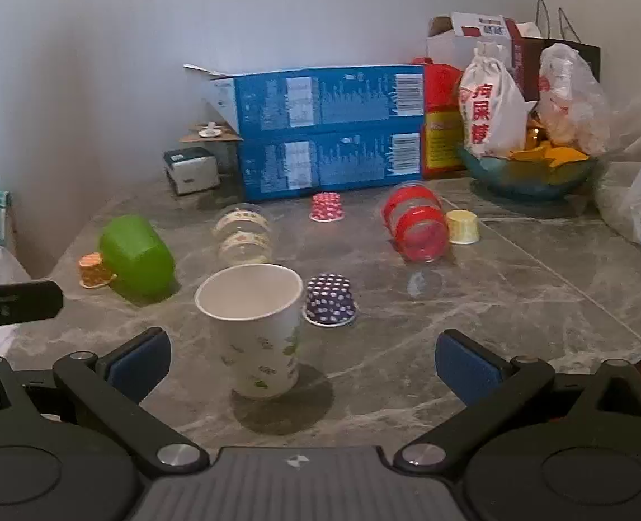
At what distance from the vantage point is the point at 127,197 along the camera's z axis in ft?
2.502

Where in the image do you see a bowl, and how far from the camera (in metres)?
(527, 179), 0.536 metres

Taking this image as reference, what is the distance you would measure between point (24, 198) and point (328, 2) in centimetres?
82.2

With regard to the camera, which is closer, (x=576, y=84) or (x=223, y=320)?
(x=223, y=320)

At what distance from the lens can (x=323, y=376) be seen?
30.4cm

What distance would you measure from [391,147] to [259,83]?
0.792 ft

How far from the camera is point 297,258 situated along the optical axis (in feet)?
1.570

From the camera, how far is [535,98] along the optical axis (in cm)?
84.2

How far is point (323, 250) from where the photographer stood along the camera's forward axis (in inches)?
19.47

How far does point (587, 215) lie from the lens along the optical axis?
525mm

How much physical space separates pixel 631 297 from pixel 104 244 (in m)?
0.568

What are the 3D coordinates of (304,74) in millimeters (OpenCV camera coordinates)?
(-23, -281, 590)

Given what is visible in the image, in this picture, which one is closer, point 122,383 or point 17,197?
point 122,383

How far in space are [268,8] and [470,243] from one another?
645 mm

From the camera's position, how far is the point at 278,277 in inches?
11.40

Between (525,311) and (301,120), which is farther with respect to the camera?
(301,120)

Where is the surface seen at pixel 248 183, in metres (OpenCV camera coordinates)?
(-0.115, -0.122, 0.654)

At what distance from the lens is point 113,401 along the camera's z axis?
70 mm
